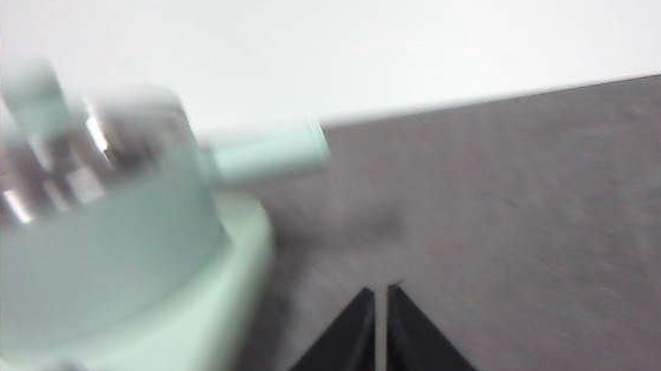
Work out how far the gripper fingertips are from the lid.
Options: 48.7cm | 23.4cm | 70.2cm | 33.8cm
23.4cm
